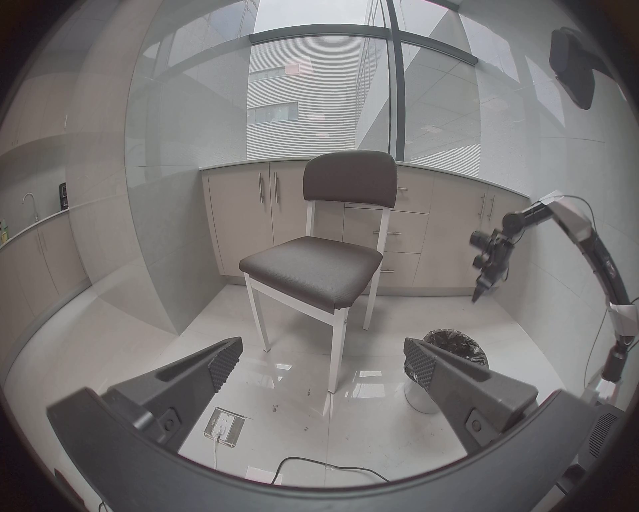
The spot at (425, 233) is at a depth of 83.2cm.
In this image, the depth of the spot at (328, 389) is roughly 53.1cm.
Comparing the spot at (268, 112) with the spot at (390, 260), the nearer to the camera is the spot at (390, 260).
